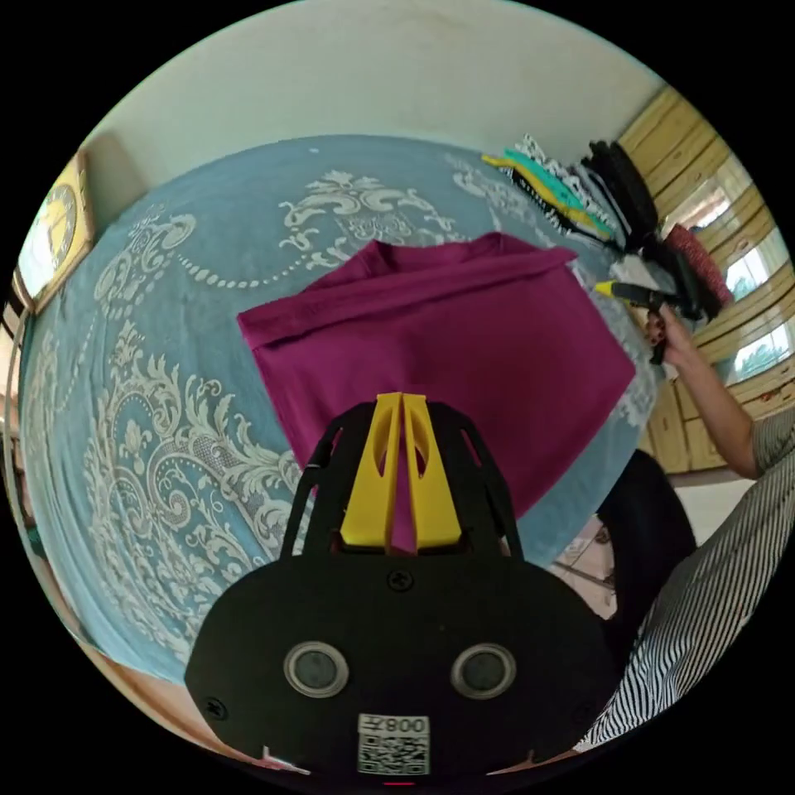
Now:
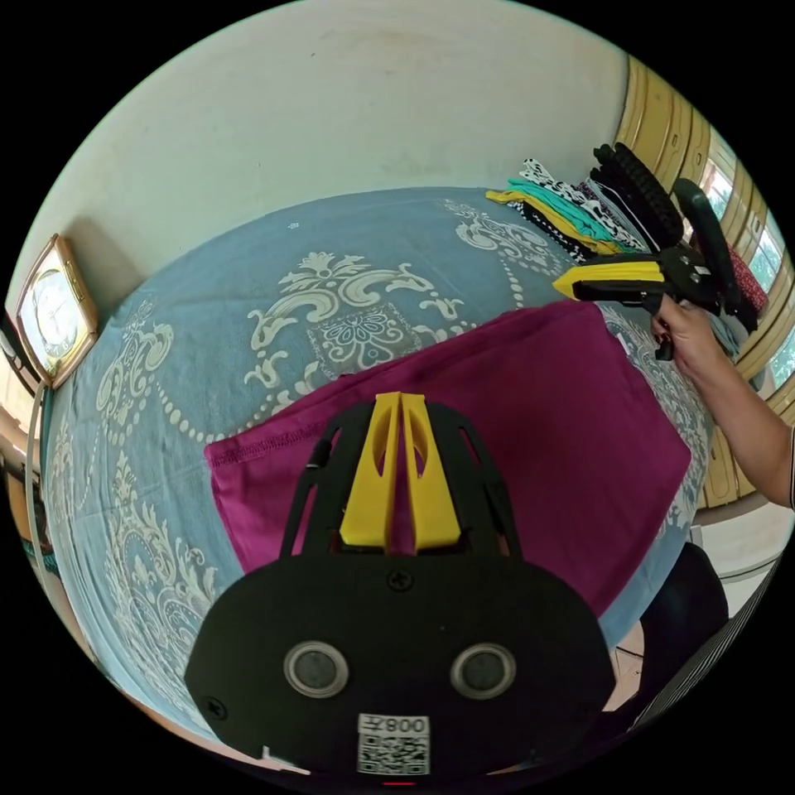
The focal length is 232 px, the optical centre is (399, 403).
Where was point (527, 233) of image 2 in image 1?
[511, 192]
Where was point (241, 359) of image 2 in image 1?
[275, 232]
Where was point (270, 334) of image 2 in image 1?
[301, 218]
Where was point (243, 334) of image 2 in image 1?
[275, 217]
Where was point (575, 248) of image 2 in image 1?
[551, 211]
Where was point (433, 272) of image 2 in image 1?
[433, 200]
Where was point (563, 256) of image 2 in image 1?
[540, 214]
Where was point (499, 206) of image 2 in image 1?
[492, 168]
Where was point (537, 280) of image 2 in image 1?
[514, 223]
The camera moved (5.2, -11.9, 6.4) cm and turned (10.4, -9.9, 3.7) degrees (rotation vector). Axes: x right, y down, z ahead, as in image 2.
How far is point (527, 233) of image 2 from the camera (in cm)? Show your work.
Match in image 1: (511, 192)
Lens distortion: too large to triangulate
Estimated depth ≈ 40.4 cm
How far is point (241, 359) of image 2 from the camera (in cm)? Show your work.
Match in image 1: (275, 232)
Lens distortion: too large to triangulate
Estimated depth ≈ 23.1 cm
